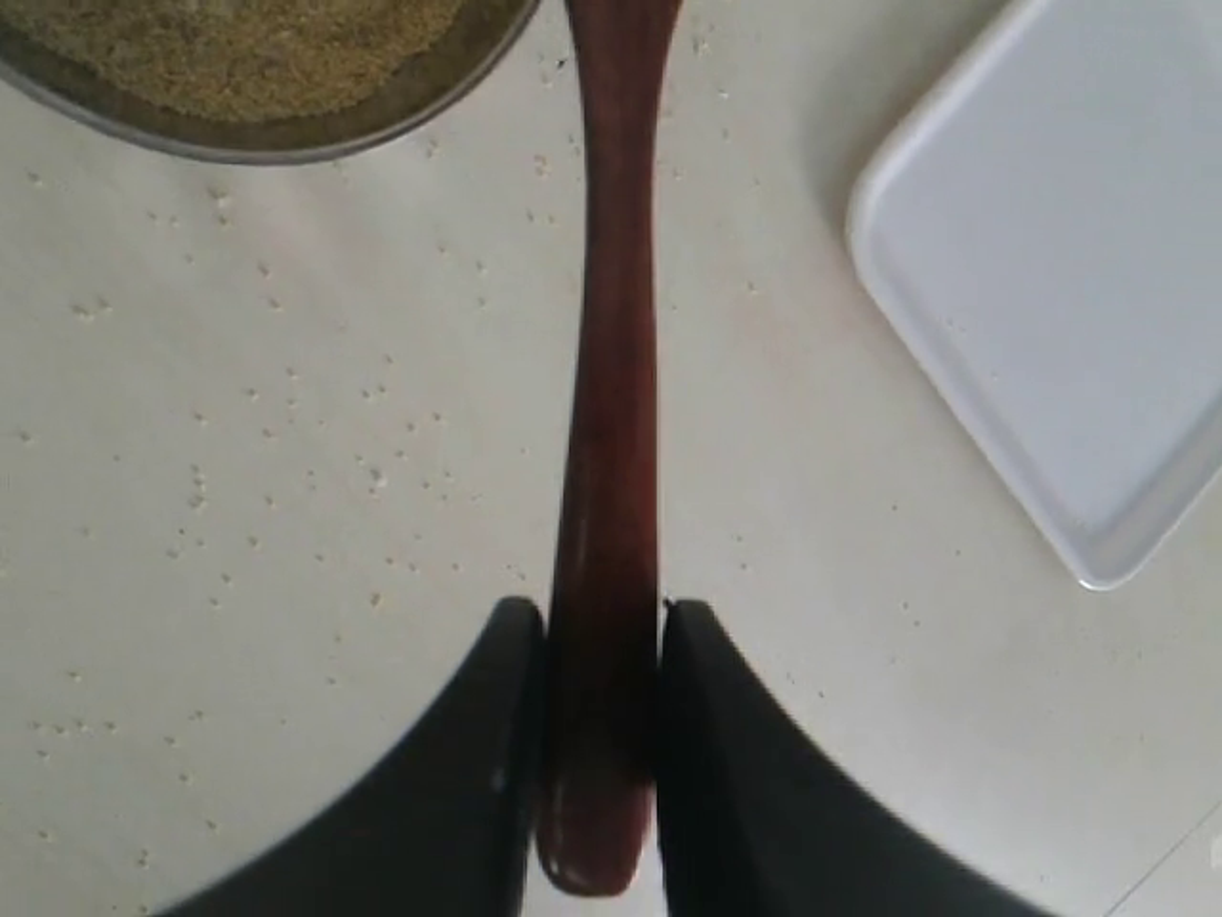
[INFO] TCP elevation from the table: 18.0cm.
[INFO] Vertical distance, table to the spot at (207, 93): 3.9cm.
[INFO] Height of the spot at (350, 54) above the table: 3.7cm.
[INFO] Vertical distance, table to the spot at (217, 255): 0.0cm.
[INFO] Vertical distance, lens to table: 27.5cm.
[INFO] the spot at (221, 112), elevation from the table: 4.1cm.
